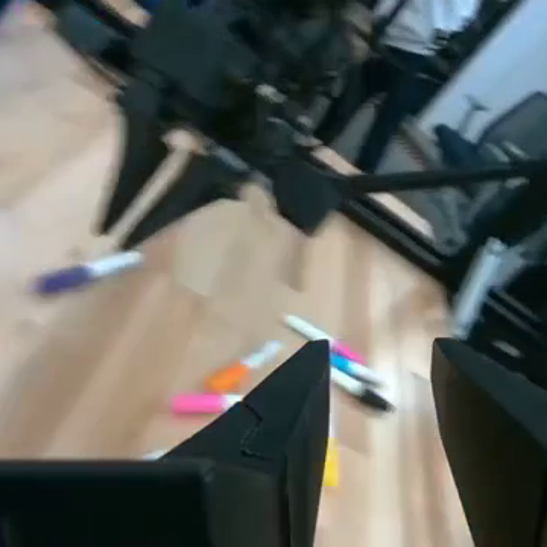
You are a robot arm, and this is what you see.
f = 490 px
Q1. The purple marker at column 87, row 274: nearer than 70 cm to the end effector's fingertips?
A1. Yes.

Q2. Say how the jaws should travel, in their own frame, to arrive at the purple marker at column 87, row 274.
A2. 18.7 cm left, then 5.8 cm down, then 22.3 cm forward.

